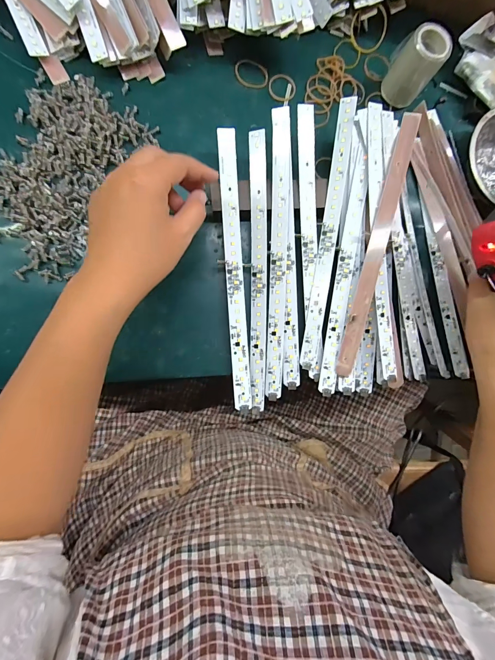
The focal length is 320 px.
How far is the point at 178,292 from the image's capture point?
0.339 meters

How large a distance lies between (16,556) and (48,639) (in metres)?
0.052

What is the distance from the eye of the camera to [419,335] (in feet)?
1.159

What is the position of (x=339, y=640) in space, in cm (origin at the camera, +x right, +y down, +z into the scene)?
(4.9, 16.4, 17.3)

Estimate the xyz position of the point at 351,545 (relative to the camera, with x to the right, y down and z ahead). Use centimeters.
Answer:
(7.5, 15.4, 23.2)

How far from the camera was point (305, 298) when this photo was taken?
34.1 centimetres

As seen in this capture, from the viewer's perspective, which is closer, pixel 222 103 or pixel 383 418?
pixel 222 103

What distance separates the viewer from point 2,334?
1.066 ft

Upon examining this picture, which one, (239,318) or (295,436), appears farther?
(295,436)

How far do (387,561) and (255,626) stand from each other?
10.8 centimetres

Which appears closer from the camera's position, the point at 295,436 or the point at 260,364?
the point at 260,364

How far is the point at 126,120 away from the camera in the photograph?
330 mm

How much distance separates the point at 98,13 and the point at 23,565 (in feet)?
1.512

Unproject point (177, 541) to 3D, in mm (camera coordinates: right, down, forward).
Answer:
(-46, 140, 217)

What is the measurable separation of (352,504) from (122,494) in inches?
10.96

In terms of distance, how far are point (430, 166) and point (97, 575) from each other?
508mm

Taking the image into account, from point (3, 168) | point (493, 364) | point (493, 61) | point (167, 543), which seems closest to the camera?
point (167, 543)

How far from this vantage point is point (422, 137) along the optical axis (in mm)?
370

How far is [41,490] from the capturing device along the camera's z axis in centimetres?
23.8

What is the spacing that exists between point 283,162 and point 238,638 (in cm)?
36.8

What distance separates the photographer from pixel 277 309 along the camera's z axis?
0.337 meters

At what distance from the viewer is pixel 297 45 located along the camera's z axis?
36.2cm

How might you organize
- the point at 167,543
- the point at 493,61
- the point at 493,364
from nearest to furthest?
the point at 167,543 → the point at 493,364 → the point at 493,61
